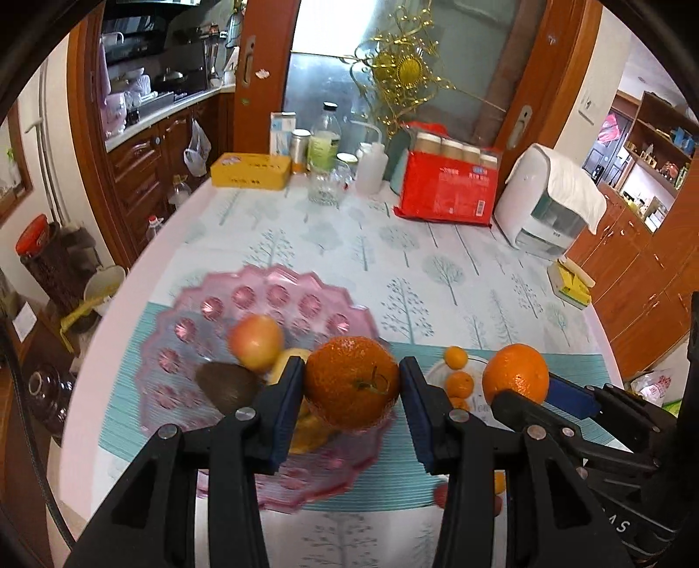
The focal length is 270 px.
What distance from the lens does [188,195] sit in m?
1.401

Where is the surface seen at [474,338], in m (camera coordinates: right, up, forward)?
(0.211, -0.071, 0.410)

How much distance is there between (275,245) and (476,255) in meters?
0.438

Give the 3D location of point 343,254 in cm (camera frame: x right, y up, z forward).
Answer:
(-0.8, 7.5, 47.3)

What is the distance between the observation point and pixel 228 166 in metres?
0.522

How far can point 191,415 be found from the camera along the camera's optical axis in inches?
9.08

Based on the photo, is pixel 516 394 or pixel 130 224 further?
pixel 130 224

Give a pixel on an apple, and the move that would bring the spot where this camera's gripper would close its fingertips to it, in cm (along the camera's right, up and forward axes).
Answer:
(257,342), offset (-9.4, -1.3, 13.4)

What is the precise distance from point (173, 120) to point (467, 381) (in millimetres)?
1828

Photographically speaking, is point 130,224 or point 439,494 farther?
point 130,224

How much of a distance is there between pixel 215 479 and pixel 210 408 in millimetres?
251

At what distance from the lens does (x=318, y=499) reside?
0.581ft

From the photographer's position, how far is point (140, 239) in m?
1.113

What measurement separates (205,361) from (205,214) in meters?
0.333

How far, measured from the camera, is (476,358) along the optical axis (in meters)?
0.385

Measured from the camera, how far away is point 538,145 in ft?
1.571

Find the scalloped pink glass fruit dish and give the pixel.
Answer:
(209, 306)

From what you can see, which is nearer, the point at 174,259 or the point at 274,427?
the point at 274,427

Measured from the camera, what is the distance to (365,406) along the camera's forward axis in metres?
0.101
